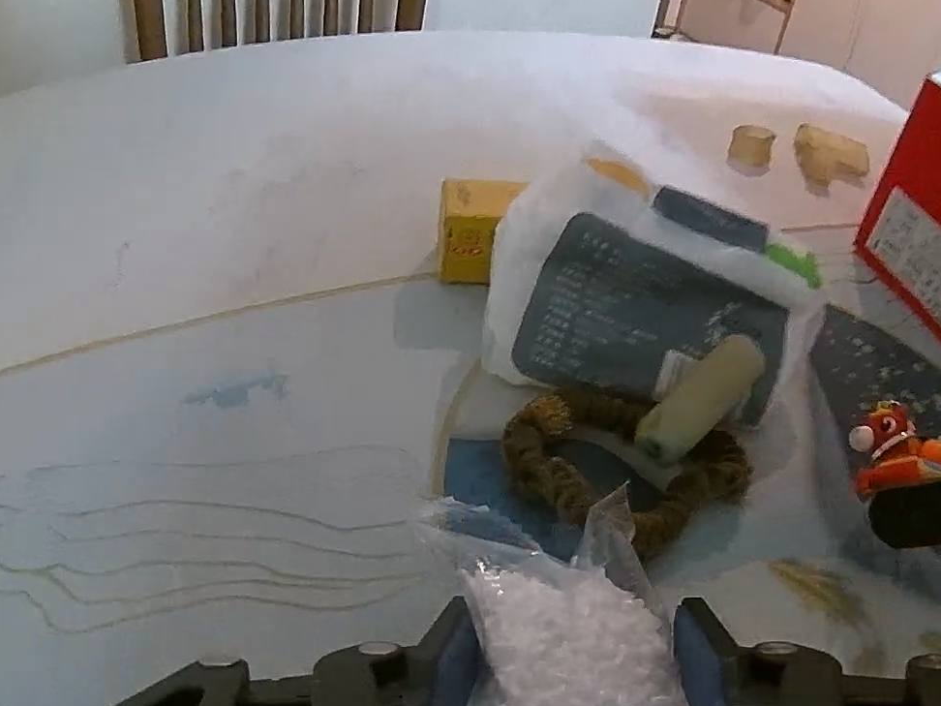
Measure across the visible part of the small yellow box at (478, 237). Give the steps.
Real size ~ 4.3 cm
Edge pixels: (474, 285), (484, 179)
Apparent size = sqrt((484 - 474)**2 + (285 - 179)**2) = 106 px
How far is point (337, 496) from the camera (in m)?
0.206
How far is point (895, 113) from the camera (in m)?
0.575
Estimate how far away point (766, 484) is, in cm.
24.2
